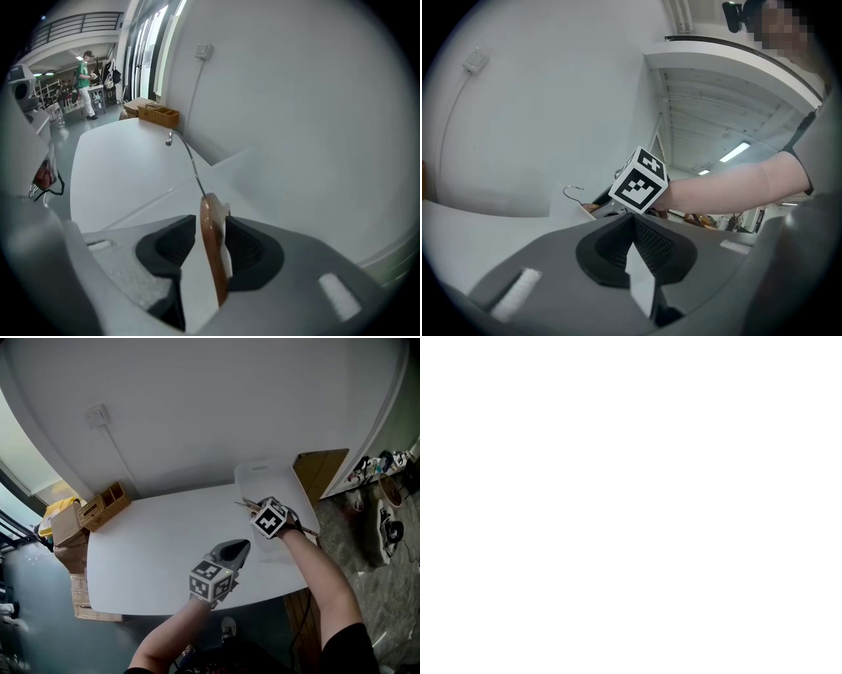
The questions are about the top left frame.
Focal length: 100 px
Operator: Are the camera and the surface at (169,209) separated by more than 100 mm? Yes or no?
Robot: yes
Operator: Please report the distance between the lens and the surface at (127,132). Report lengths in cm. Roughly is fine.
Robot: 49 cm
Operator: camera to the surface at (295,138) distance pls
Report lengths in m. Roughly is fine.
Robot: 0.32 m
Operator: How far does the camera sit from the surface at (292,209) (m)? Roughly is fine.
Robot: 0.43 m
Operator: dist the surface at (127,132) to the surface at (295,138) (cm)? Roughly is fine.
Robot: 88 cm
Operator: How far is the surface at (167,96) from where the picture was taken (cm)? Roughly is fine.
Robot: 66 cm
